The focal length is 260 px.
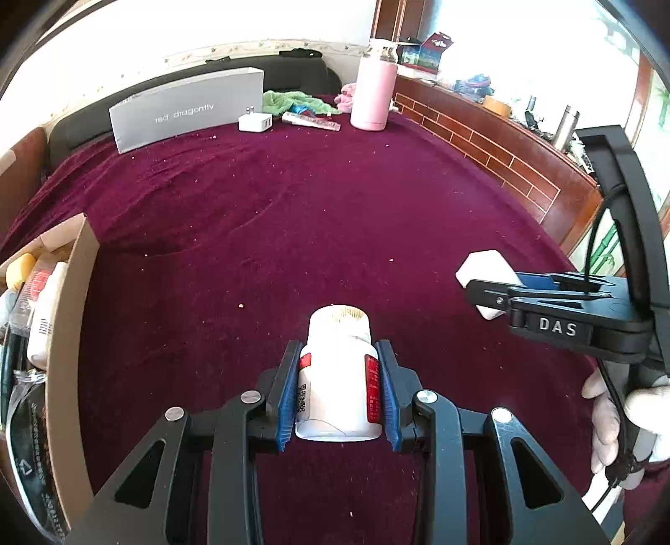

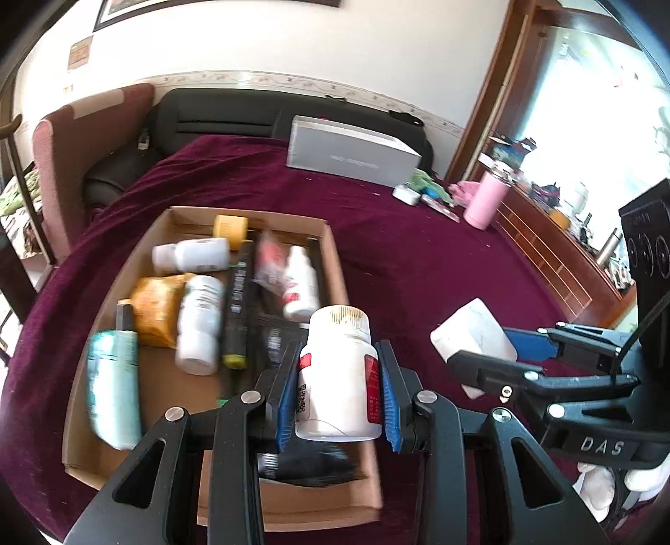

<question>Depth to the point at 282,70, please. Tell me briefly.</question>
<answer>About 1159 millimeters.</answer>
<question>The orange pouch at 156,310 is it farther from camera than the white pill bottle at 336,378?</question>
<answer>Yes</answer>
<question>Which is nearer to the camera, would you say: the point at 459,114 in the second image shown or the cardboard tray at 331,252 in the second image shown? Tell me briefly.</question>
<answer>The closer one is the cardboard tray at 331,252 in the second image shown.</answer>
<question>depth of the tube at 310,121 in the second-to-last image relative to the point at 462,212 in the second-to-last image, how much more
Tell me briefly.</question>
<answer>The tube at 310,121 in the second-to-last image is 110 millimeters farther back.</answer>
